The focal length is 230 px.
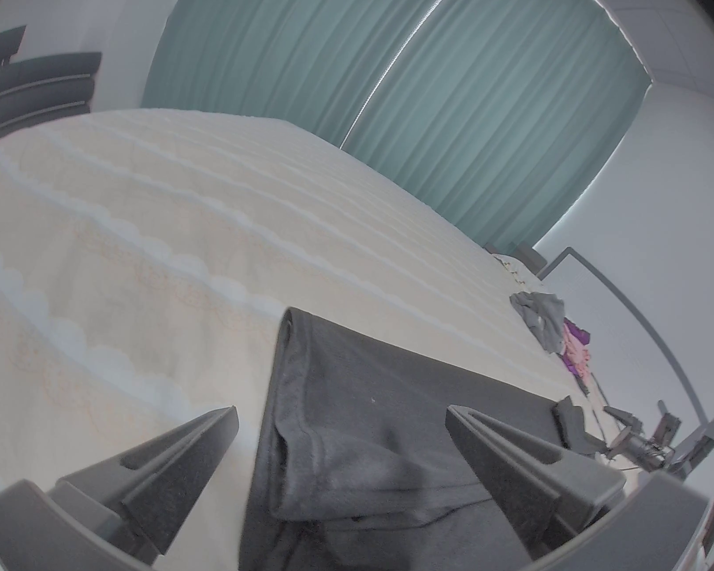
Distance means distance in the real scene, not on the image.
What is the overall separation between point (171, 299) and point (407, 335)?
185mm

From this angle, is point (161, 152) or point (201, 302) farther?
point (161, 152)

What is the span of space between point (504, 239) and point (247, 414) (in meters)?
2.09

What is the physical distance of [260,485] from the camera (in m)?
0.07

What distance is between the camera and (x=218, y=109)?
1185 mm

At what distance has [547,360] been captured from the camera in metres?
0.49

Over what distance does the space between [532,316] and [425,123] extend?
1.28 meters

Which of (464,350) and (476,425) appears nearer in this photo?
(476,425)

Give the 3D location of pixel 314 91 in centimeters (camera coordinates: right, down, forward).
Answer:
(-23.6, -118.8, 114.3)

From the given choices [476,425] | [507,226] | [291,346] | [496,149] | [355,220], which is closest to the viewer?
[476,425]

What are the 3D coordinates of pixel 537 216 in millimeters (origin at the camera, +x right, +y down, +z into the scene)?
(1454, -577, 1550)

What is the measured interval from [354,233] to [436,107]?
143.4 cm

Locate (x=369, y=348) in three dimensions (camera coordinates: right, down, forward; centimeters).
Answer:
(0.9, 4.5, 15.9)

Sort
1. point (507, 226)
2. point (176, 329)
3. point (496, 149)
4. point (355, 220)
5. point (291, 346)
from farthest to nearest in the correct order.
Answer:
point (507, 226), point (496, 149), point (355, 220), point (291, 346), point (176, 329)

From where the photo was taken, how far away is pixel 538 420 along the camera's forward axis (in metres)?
0.23

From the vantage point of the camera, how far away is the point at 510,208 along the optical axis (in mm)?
1542

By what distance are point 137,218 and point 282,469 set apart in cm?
18.7

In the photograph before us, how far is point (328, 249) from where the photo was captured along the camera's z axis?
0.774ft

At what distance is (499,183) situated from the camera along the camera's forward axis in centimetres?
143.5

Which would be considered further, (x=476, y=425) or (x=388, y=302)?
(x=388, y=302)

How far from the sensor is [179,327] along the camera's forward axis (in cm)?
9.6

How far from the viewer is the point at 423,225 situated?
63.5 centimetres

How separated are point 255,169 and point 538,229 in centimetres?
214.1
